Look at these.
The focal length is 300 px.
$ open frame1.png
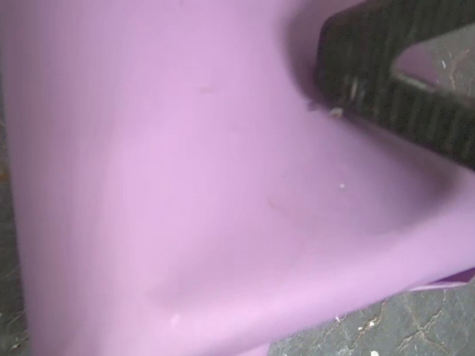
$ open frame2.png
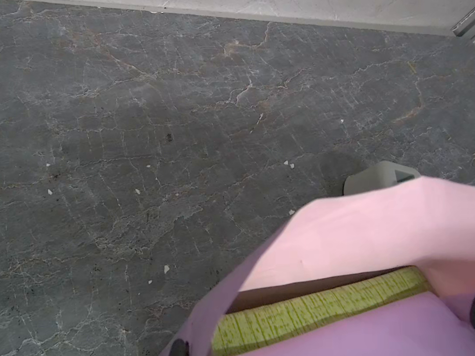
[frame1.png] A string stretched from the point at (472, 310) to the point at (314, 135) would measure 29.3 cm.
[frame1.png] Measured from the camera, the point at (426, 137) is 6.9 cm away.
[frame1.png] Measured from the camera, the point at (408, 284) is 7.9 cm away.
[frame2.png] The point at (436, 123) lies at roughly 46.4 cm from the camera.
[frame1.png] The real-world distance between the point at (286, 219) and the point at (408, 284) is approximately 4.1 cm.
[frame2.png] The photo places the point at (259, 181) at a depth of 30.9 cm.
